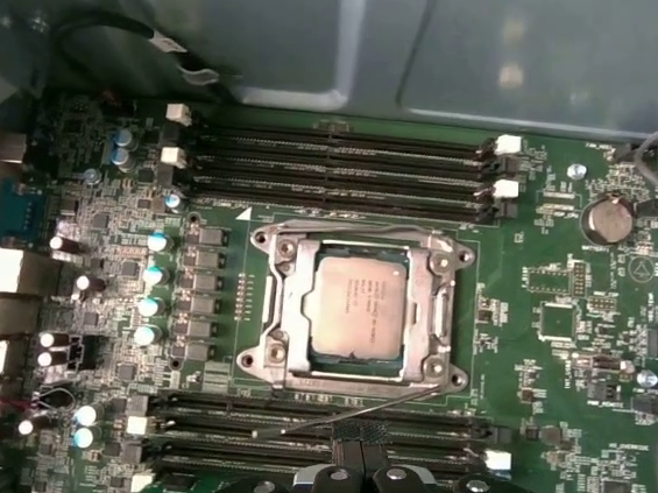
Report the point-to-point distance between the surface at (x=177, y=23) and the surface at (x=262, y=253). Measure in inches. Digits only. 4
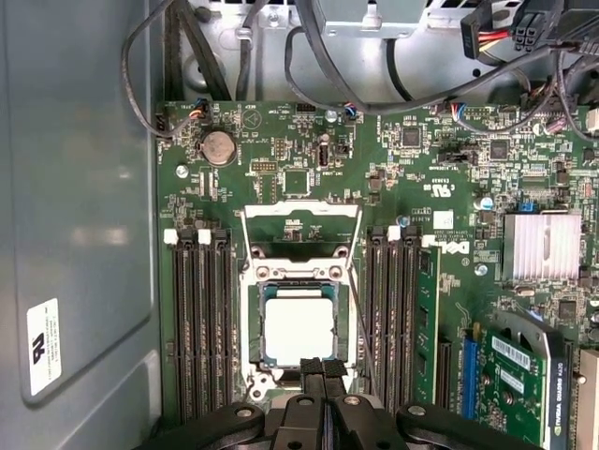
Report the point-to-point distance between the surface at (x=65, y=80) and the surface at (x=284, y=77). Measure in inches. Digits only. 5
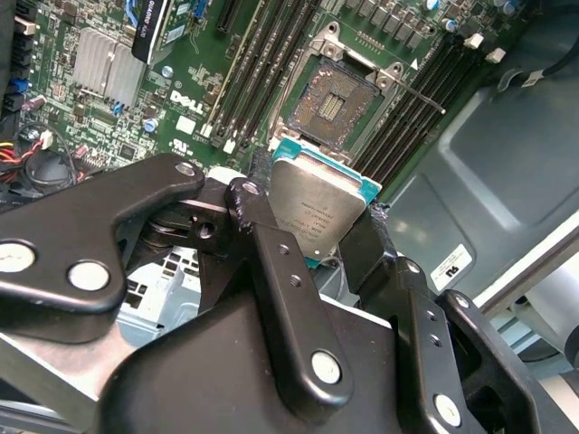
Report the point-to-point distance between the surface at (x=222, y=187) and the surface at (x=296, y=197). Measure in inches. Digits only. 2
